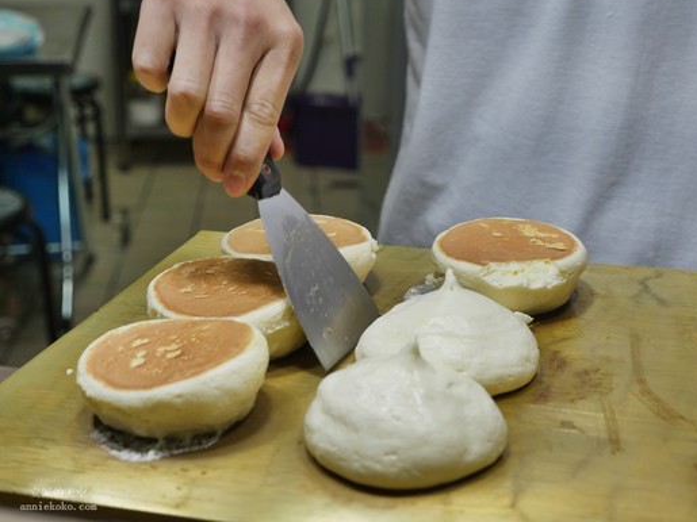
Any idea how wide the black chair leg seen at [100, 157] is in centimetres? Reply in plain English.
Maybe 3 centimeters.
